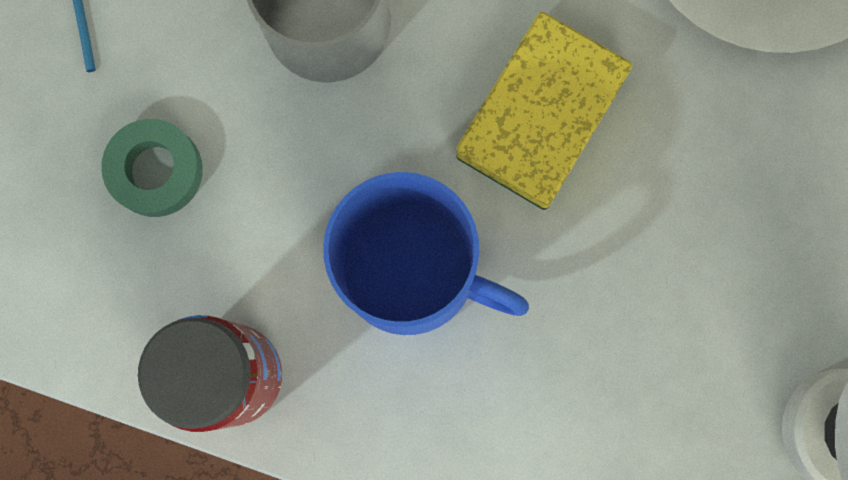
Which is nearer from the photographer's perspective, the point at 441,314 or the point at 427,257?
the point at 441,314

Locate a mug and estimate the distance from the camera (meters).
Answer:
(408, 255), 0.751 meters

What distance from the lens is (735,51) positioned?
30.23 inches

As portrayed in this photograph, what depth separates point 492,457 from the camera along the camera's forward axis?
73.8cm

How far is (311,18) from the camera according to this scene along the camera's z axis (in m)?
0.77

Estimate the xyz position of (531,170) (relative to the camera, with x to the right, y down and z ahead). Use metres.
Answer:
(0.068, -0.044, 0.732)

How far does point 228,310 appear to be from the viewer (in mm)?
753

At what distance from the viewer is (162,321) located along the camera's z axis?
753 mm

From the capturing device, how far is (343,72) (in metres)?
0.75

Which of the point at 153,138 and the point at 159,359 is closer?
the point at 159,359

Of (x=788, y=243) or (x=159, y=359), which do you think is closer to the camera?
(x=159, y=359)

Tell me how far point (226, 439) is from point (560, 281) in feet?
0.78

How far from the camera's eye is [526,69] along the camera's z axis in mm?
741

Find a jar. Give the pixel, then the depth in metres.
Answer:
(208,374), 0.625 metres

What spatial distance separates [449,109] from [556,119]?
7.4 centimetres

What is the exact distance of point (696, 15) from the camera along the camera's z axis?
756 mm

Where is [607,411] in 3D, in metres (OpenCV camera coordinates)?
(0.117, 0.109, 0.740)

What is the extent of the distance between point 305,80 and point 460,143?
117 mm

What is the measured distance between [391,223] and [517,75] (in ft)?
0.41
